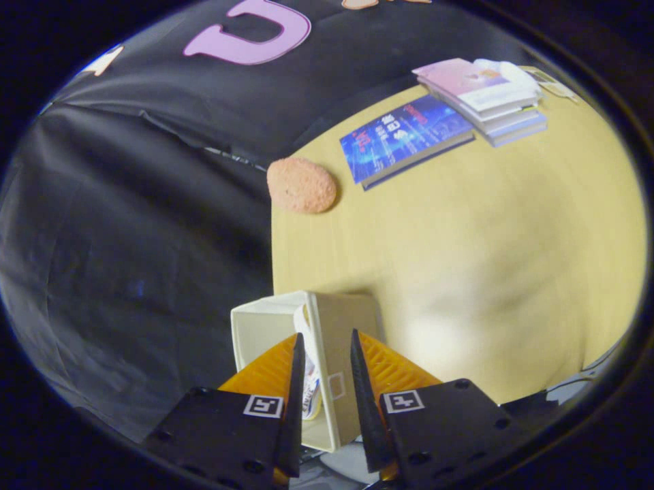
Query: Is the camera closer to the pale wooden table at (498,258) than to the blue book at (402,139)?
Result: yes
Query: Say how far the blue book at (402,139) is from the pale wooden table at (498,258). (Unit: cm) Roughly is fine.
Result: roughly 37 centimetres
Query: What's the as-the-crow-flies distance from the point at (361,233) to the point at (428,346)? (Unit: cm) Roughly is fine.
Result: roughly 34 centimetres
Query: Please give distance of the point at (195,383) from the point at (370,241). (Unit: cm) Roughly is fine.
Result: roughly 71 centimetres
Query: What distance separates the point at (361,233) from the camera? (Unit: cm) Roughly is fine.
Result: roughly 54 centimetres
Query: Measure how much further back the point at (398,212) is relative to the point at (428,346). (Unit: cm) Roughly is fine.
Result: roughly 11 centimetres
